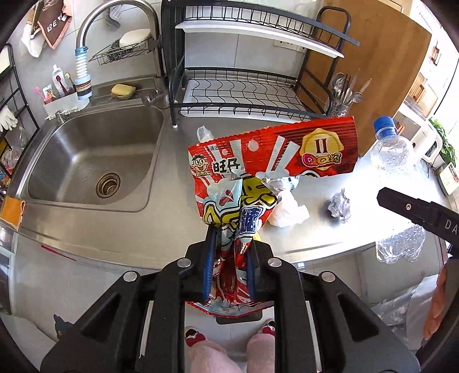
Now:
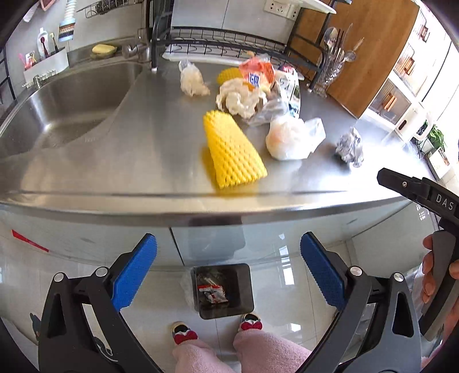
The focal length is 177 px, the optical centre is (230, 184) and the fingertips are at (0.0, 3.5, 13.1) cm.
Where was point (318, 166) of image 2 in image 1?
[310, 224]
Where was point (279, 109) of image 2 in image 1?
[280, 185]
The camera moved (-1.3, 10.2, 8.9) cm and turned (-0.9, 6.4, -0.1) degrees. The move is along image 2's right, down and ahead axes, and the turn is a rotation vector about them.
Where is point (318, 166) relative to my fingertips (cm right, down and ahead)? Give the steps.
Same point in image 1: (310, 224)
Lens distortion: too large to triangulate
Depth ≈ 23.6 cm
Right of the camera ≈ 13.0 cm
Down from the camera ≈ -2.7 cm
Offset = (right, down, depth) - fingertips = (13.0, -2.7, 23.6) - (0.0, 3.5, 13.1) = (13.0, -6.2, 10.5) cm
Between the fingers? no
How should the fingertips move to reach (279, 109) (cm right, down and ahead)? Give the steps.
Same point in image 1: (280, 185)
Lens distortion: too large to triangulate
Depth ≈ 21.7 cm
Right of the camera ≈ 6.6 cm
Down from the camera ≈ -10.1 cm
Offset = (right, down, depth) - fingertips = (6.6, -10.1, 21.7) - (0.0, 3.5, 13.1) = (6.6, -13.6, 8.6) cm
Between the fingers? no
